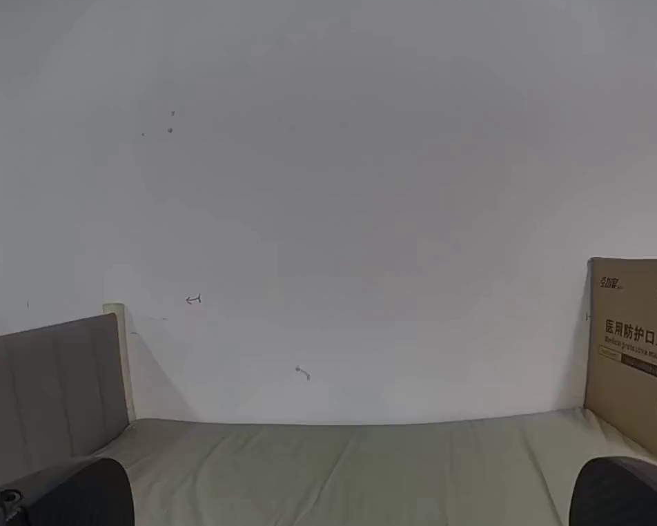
Depth of point x=600, y=141 from the viewer in cm?
108.1 cm
i need the depth for point x=46, y=462
Answer in cm.
69.4 cm
Is point x=273, y=352 less than 80 cm away from where the picture was taken?
No
How far is point x=27, y=130 away from point x=600, y=141 in cm?
213.2 cm
How do point x=27, y=130 and point x=546, y=442 compare, which is closer to the camera?
Point x=546, y=442
